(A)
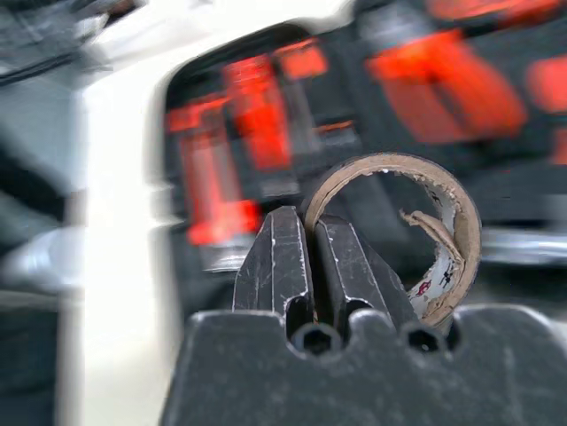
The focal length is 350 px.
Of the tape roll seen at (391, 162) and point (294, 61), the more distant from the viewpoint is point (294, 61).
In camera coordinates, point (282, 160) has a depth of 21.9 cm.
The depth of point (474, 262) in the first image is 9.0 cm.
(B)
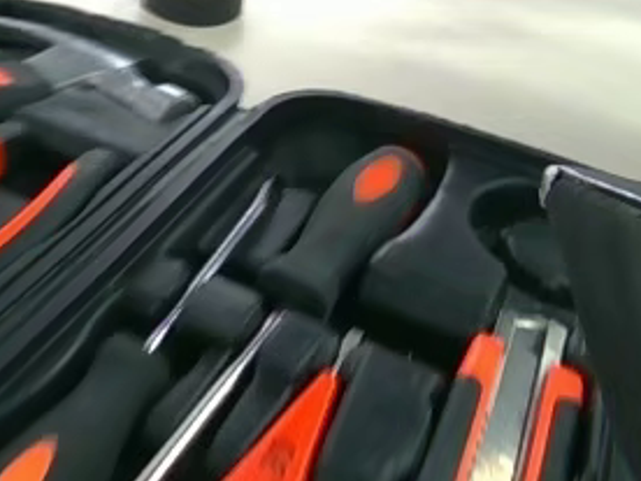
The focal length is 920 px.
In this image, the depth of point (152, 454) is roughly 20.1 cm.
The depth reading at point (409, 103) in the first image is 21.2 cm.
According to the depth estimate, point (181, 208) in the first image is 22.1 cm from the camera.
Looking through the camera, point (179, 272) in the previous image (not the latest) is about 20.0 cm away.
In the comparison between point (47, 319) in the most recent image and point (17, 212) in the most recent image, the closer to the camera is point (47, 319) in the most recent image.
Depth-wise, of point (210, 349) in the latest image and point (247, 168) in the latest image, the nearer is point (210, 349) in the latest image.
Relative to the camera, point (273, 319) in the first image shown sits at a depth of 5.3 cm.
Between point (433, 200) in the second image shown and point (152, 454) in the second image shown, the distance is 12.7 cm.
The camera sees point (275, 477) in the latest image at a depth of 19.6 cm.
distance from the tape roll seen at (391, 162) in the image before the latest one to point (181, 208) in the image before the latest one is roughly 16.2 cm
